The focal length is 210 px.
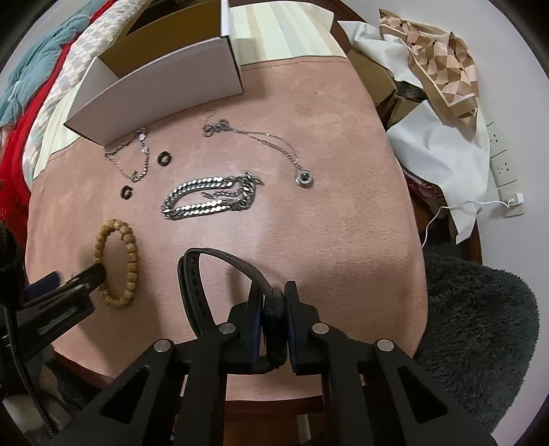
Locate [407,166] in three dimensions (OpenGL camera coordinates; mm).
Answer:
(380, 188, -486)

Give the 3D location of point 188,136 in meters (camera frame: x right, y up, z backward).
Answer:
(-0.077, 0.089, -0.168)

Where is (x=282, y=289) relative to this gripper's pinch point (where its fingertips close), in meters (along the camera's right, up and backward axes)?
(0.006, -0.005, -0.021)

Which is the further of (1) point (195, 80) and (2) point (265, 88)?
(2) point (265, 88)

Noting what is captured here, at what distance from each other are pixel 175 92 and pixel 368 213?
196 millimetres

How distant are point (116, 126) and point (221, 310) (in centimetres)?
21.2

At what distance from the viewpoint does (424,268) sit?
153mm

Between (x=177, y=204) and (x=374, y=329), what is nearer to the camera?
(x=374, y=329)

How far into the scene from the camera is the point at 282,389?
0.142 m

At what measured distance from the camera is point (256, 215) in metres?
0.157

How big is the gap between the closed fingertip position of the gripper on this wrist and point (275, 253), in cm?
3.2

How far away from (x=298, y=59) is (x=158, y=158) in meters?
0.178

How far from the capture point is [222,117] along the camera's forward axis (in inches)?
6.60

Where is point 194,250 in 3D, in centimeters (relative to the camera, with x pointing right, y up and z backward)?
(-4.3, -1.0, -11.0)

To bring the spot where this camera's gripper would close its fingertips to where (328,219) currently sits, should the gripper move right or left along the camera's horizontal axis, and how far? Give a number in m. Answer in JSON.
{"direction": "right", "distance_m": 0.040}

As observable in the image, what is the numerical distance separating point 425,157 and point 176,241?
59.8 centimetres

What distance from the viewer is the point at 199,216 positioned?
0.525ft

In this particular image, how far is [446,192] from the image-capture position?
1.272ft

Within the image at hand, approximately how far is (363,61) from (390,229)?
67.8 cm

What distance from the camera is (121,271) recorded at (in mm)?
162

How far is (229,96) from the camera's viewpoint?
0.170 m

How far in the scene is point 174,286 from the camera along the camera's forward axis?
0.157 meters

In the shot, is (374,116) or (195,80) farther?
(374,116)

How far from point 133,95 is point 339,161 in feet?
0.624

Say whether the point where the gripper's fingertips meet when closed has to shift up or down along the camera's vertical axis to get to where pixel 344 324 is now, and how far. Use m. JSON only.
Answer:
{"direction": "down", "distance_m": 0.034}
